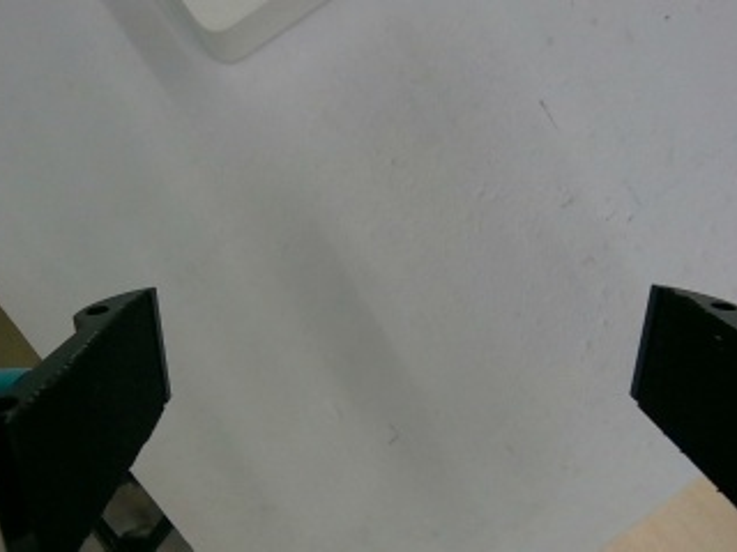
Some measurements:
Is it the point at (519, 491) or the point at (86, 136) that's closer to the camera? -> the point at (86, 136)
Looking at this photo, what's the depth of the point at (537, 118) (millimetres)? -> 221 mm
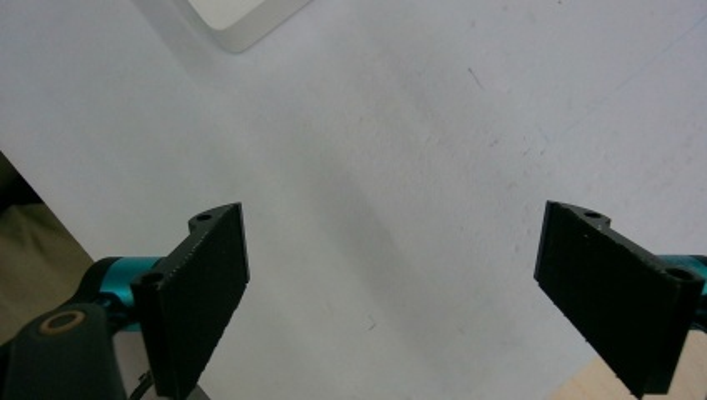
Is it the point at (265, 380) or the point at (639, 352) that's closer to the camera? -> the point at (639, 352)
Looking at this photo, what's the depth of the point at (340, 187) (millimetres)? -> 209 mm
